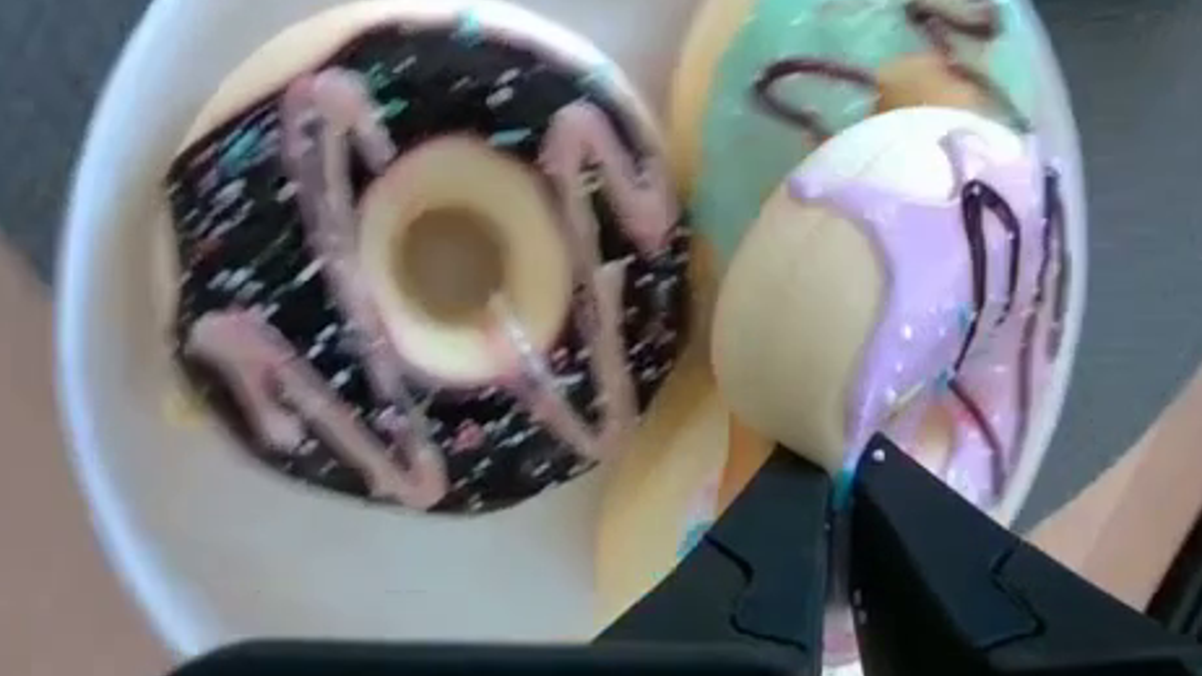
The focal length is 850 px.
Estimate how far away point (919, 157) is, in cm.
10.9
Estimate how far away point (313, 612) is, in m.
0.128
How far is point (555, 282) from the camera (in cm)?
12.9
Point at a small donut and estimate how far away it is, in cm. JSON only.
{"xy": [433, 232], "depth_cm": 12.4}
